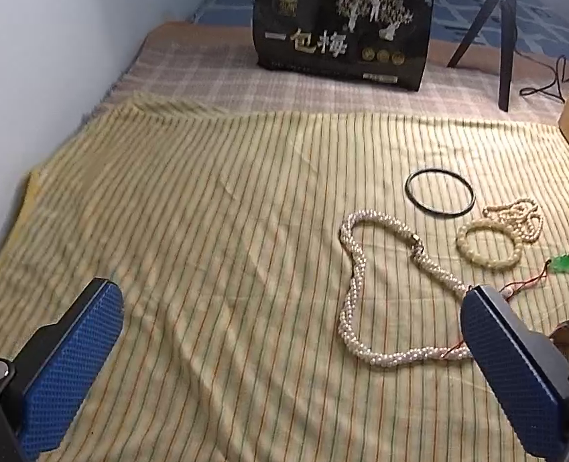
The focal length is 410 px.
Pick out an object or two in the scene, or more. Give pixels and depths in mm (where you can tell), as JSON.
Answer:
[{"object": "tripod", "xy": [507, 23], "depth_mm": 447}, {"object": "yellow striped sheet", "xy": [220, 215], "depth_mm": 354}, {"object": "red cord", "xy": [519, 286]}, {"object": "white twisted pearl necklace", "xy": [357, 282]}, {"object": "pale bead bracelet", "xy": [488, 245]}, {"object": "small bead strand", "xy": [521, 215]}]

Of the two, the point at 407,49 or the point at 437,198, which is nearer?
the point at 437,198

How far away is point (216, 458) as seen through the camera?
0.735 ft

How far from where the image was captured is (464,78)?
21.61 inches

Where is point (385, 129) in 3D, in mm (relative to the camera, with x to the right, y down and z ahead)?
(114, -112, 444)

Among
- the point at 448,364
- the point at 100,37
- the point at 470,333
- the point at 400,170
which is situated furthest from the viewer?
the point at 100,37

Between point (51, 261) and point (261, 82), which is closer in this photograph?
point (51, 261)

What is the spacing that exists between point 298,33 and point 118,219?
1.103 feet

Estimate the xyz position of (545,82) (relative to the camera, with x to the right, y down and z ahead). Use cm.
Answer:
(43.9, -23.2, 55.6)

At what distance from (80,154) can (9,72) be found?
118mm

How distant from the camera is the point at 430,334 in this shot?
0.282 m

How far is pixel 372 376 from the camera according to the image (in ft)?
0.863

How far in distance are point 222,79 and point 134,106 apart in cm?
13.2

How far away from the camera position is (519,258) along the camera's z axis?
1.041 ft

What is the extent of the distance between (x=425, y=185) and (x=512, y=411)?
0.334 metres

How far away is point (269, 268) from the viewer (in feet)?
1.050

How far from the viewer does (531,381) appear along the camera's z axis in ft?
0.232

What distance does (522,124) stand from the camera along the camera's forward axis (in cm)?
45.5
